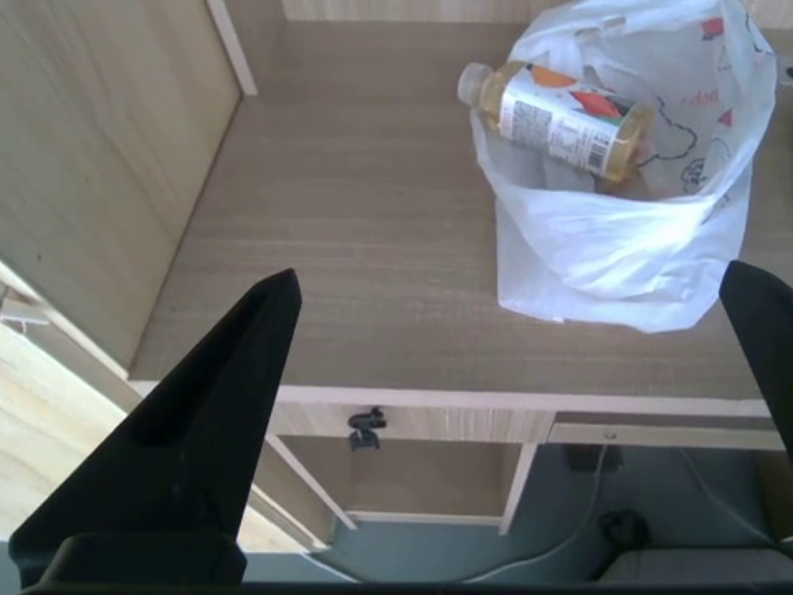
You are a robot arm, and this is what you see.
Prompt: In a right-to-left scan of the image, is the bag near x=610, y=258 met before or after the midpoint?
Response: before

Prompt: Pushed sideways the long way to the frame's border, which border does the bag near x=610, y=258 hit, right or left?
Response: left

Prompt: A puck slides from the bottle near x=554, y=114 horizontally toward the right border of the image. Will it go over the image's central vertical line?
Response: no

